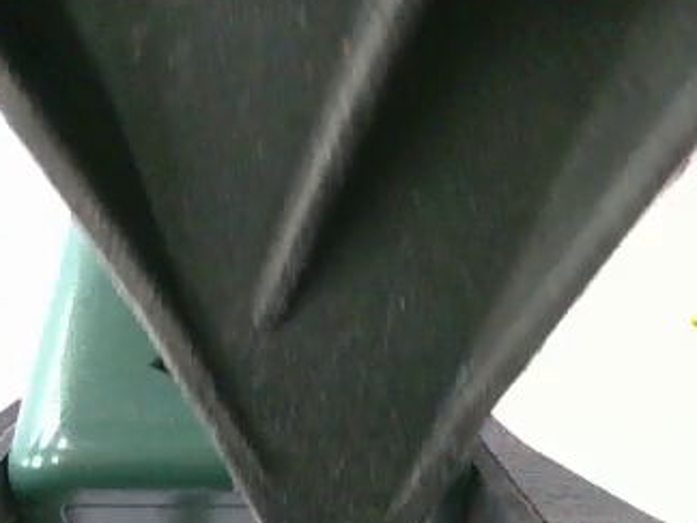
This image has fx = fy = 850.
Guess how far the surface at [457, 496] is from the lens. Answer in cm. Number only.
Answer:
10.6
Would you say the surface at [164, 457] sits under 20 cm away from the camera?
Answer:
Yes.
Which is nearer in depth, the surface at [519, 457] or the surface at [289, 69]?
Answer:
surface at [289, 69]
How far from the surface at [648, 276] is the surface at [659, 276]? Answer in cm. Number only.
Answer:
0.8
How far back from the lens is the surface at [659, 276]? Answer in cm. Number only.
Answer:
52.7
How far off is the surface at [676, 229] from whoever took this picture? Answer in cm. Number only.
Answer:
53.1
Find the distance between the surface at [648, 276] and the camera. Answer in cm. Number only.
Answer:
53.4
Q: distance between the surface at [676, 229] and the surface at [519, 457]? Answer in cm. Number only.
Answer:
46.4
